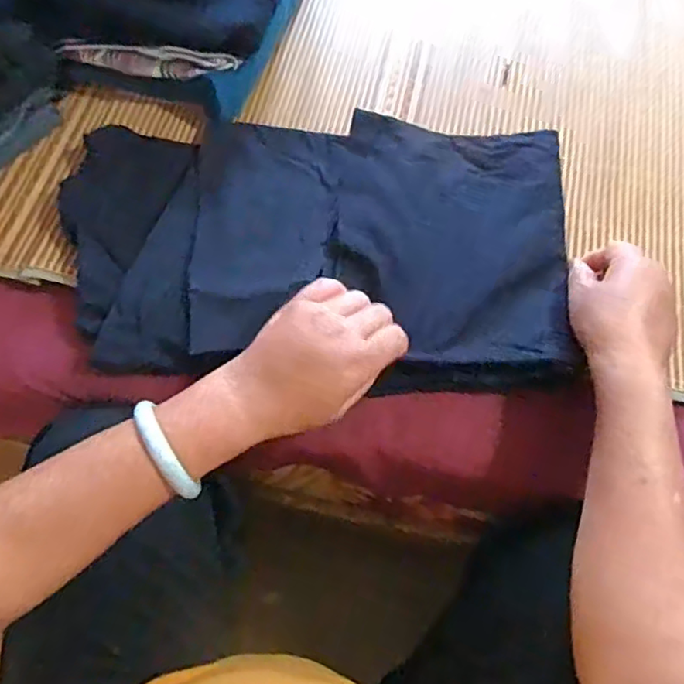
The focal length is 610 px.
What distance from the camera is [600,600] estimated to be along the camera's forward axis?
0.380 m

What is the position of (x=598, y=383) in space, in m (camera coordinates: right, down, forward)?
(0.179, 0.029, 0.427)

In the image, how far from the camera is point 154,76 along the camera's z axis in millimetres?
590

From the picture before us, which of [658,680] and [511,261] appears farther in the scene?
[511,261]

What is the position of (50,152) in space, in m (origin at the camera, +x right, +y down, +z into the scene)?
(-0.278, -0.181, 0.581)

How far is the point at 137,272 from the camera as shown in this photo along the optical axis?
0.503 m

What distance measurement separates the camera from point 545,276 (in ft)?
1.636

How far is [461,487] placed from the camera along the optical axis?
0.497 meters

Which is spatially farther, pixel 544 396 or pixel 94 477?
pixel 544 396

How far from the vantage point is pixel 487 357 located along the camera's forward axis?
46.2cm

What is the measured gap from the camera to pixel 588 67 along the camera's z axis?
2.061 feet

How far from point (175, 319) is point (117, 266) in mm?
63

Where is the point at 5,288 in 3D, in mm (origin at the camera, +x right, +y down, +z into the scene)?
(-290, -46, 527)

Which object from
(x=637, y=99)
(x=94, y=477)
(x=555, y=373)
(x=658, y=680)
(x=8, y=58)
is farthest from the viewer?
(x=637, y=99)

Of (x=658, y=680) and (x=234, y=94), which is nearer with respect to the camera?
(x=658, y=680)

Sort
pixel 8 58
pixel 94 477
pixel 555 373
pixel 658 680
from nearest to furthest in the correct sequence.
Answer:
pixel 658 680 < pixel 94 477 < pixel 555 373 < pixel 8 58

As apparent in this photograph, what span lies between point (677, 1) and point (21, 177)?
2.361 ft

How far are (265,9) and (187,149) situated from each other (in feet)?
0.471

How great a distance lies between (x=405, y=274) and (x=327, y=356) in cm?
12.8

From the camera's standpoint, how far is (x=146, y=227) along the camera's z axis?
51.8 centimetres

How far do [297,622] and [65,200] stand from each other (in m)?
0.602

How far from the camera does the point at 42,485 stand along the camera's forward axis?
38.3 centimetres

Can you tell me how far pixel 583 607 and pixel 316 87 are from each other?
1.648 feet
